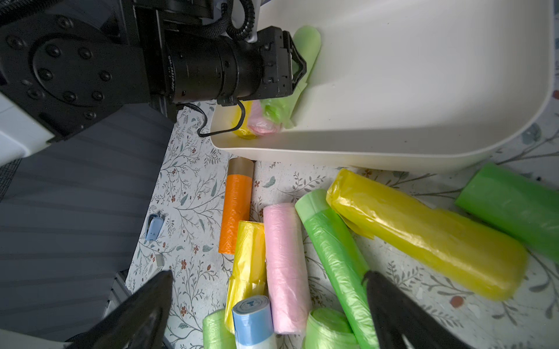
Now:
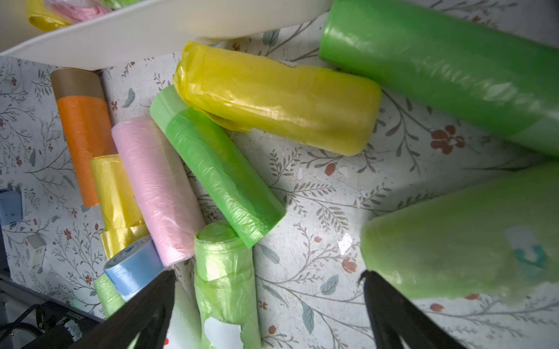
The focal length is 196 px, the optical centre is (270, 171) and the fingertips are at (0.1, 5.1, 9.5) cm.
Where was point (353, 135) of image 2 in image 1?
[498, 284]
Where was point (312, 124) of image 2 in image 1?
[452, 260]
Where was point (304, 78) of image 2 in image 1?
[444, 221]
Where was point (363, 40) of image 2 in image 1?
[507, 207]
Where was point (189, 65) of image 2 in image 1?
[341, 184]
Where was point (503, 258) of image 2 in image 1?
out of view
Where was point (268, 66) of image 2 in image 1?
[409, 202]
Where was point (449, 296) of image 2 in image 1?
out of view
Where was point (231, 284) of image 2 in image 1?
out of view
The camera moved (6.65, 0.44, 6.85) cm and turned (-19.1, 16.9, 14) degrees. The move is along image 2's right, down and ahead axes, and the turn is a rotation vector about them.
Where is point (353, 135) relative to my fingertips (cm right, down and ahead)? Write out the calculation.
Same point in image 1: (498, 284)
Lens distortion: small
With the camera's turn undone = (498, 284) rotated by (19.1, -16.9, -14) degrees = (392, 159)
Parallax in x = 392 − 353 = 39 px
Pixels from centre = 392 − 270 = 122 px
Depth = (focal length × move right − pixels from centre × move ahead) ÷ parallax = (196 × 6.65 − 122 × 6.85) ÷ 39 = (1303.4 − 835.7) ÷ 39 = 467.7 ÷ 39 = 12.0 cm
Right of the camera ≈ 5.0 cm
Down from the camera ≈ -2.0 cm
From the fingertips = (right, down, depth) − fingertips = (5.0, -2.0, 12.0) − (0.1, 5.1, 9.5) = (4.9, -7.1, 2.5) cm
Is that point where the fingertips would close? no
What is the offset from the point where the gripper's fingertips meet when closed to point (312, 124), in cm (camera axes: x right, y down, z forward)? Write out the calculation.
Same point in image 1: (452, 260)
Lens distortion: small
With the camera's turn undone = (452, 260) rotated by (19.1, -16.9, -14) degrees = (365, 151)
Parallax in x = 365 − 312 = 53 px
Pixels from centre = 365 − 270 = 95 px
Depth = (focal length × move right − pixels from centre × move ahead) ÷ parallax = (196 × 6.65 − 95 × 6.85) ÷ 53 = (1303.4 − 650.75) ÷ 53 = 652.65 ÷ 53 = 12.3 cm
Right of the camera ≈ 2.6 cm
Down from the camera ≈ -2.7 cm
From the fingertips = (right, down, depth) − fingertips = (2.6, -2.7, 12.3) − (0.1, 5.1, 9.5) = (2.5, -7.8, 2.8) cm
Is that point where the fingertips would close? no
